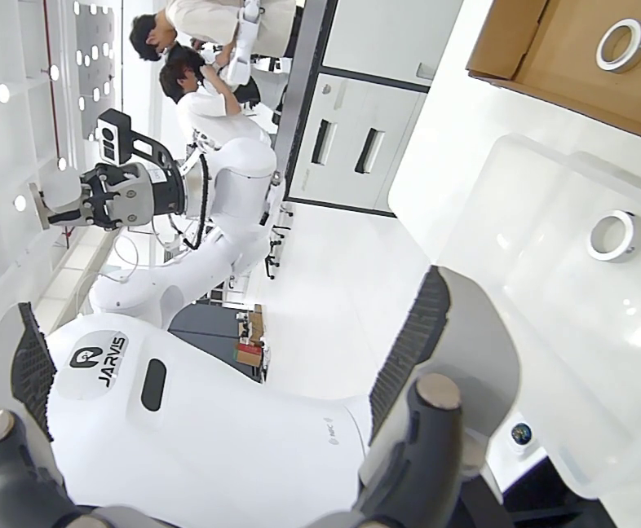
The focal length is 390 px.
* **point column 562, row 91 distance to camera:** 0.52 m
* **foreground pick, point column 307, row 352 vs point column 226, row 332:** Point column 307, row 352
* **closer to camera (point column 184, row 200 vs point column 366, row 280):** Point column 184, row 200
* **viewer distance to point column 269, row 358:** 4.49 m
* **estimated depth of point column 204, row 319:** 4.76 m
